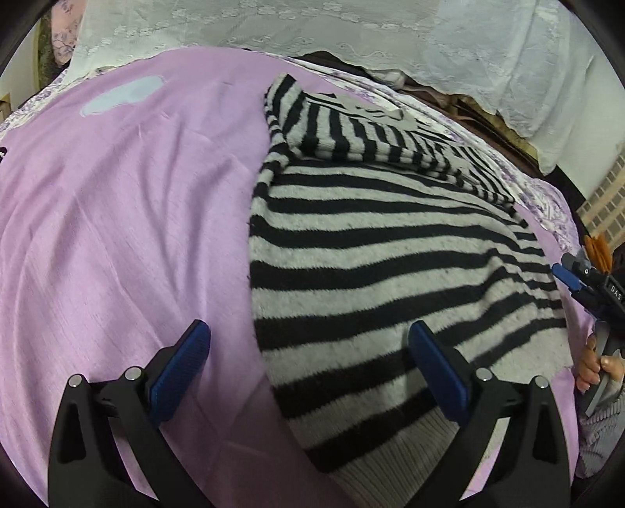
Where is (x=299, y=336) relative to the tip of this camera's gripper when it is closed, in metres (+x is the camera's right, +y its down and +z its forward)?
(-0.004, 0.000, -0.028)

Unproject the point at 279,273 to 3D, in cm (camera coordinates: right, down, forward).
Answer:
(-1.4, 0.8, 11.5)

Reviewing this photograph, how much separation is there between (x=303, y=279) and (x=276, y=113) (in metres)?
0.192

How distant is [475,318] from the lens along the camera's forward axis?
12.9cm

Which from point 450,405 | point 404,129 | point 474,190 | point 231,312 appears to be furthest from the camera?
point 404,129

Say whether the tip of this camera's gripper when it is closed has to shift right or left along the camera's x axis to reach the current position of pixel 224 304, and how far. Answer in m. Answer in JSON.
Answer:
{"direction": "left", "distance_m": 0.038}

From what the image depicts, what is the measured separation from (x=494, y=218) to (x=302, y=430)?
10.75 inches

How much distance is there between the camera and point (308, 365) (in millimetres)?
96

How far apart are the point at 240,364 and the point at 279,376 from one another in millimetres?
17

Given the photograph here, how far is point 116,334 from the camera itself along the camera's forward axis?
2.85 inches

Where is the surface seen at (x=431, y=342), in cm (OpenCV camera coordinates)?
(5.3, 3.7, 9.0)

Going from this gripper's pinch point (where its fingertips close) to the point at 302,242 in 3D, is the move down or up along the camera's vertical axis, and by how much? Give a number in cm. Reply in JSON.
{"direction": "up", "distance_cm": 4.3}

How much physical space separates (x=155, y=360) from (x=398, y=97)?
588 millimetres

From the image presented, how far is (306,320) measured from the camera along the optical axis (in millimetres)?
107

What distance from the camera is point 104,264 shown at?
85 millimetres

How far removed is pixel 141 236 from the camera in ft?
0.333

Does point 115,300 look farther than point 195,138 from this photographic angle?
No

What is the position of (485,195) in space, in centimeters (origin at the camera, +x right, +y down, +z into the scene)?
(25.2, -8.8, 26.7)

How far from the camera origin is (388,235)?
6.20 inches

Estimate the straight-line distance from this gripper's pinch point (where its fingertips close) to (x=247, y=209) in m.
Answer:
0.072

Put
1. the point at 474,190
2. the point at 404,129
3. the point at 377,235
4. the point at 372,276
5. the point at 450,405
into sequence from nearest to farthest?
the point at 450,405 → the point at 372,276 → the point at 377,235 → the point at 474,190 → the point at 404,129

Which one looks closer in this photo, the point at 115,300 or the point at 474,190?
the point at 115,300

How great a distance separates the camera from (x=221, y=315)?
0.099 metres

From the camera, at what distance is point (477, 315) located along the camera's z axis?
0.131m

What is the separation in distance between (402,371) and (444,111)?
789mm

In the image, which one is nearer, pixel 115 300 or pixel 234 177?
pixel 115 300

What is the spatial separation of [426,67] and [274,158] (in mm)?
655
